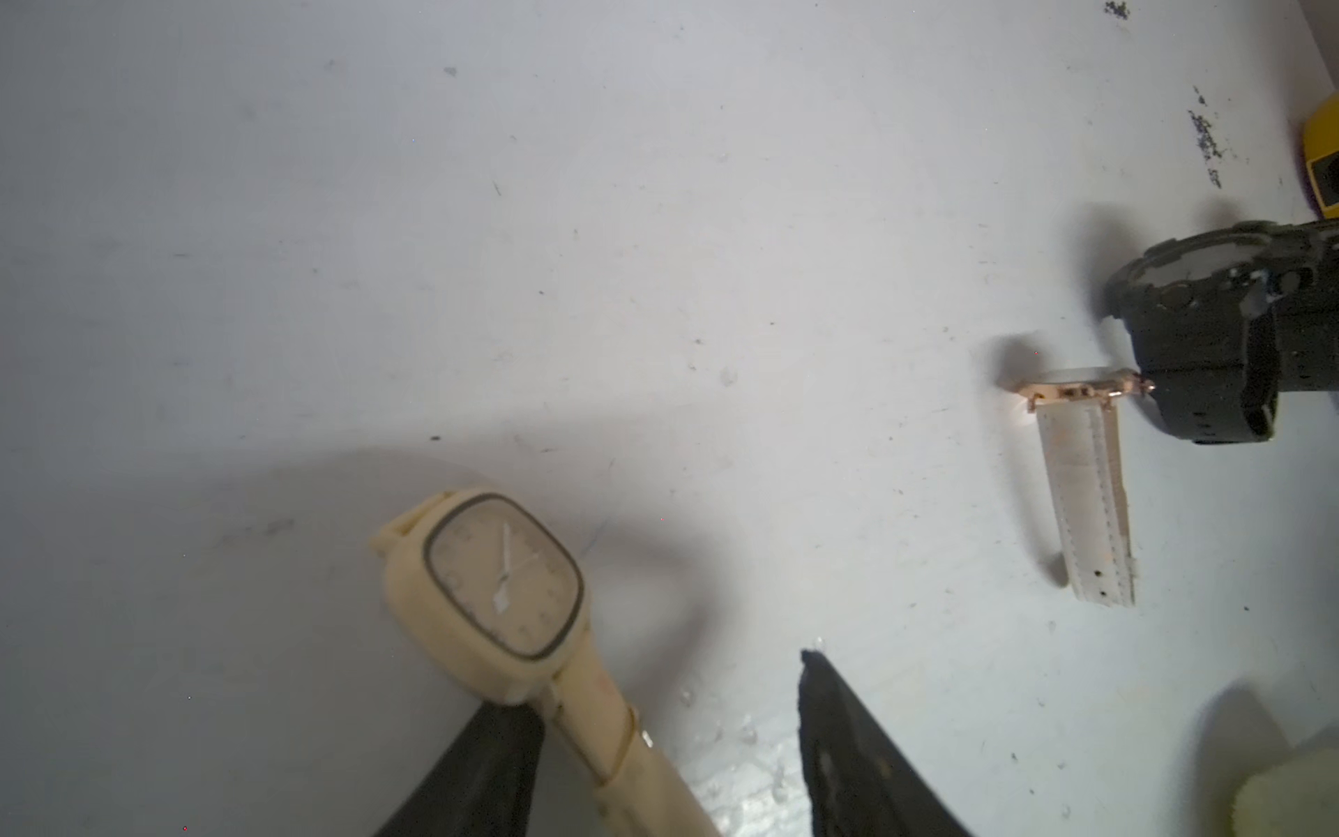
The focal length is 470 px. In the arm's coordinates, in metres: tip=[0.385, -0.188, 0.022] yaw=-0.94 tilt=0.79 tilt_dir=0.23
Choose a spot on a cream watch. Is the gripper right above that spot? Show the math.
Cream watch: pixel (485, 608)
Where the gripper would land: (647, 661)
Offset right in the picture ≈ -0.036 m
Offset up in the picture ≈ 0.015 m
Picture right, in the arm's axes = (cos(yaw), sin(yaw)) = (cos(-0.94), sin(-0.94)) = (0.590, -0.808)
Picture up, in the arm's axes = (-sin(yaw), cos(yaw)) = (0.808, 0.590)
Move = offset right × picture right + offset up × picture up = -0.036 × (0.590, -0.808) + 0.015 × (0.808, 0.590) = (-0.009, 0.038) m
Target = tip + move = (0.385, -0.188) + (-0.009, 0.038) = (0.376, -0.150) m
Length of the move = √((-0.009)² + 0.038²) = 0.039 m
Lined up (within 0.02 m)? 0.039 ≥ 0.02, so no
